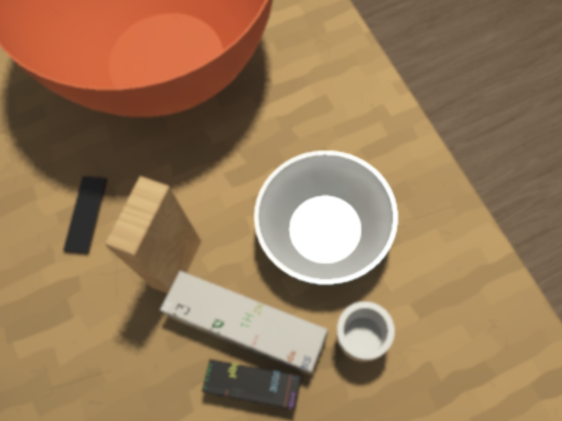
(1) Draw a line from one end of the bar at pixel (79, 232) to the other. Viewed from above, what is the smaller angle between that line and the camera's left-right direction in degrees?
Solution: 84°
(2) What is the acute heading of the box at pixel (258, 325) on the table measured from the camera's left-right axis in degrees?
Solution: 23°
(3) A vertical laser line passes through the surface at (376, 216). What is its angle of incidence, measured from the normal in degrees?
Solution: 46°
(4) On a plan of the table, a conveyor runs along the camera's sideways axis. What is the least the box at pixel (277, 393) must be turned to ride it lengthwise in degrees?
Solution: 12°
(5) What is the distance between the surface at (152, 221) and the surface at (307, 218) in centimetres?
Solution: 14 cm
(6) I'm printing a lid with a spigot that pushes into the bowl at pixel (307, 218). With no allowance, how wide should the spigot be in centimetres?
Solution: 10 cm
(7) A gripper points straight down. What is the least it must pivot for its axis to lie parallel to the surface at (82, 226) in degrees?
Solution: 90°
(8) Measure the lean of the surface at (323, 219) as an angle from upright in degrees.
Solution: 90°
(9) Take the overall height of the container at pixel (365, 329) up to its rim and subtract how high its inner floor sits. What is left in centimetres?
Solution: 3 cm
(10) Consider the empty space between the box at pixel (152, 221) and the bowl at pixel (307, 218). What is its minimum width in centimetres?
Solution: 5 cm
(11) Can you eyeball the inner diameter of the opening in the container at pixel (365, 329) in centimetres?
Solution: 3 cm
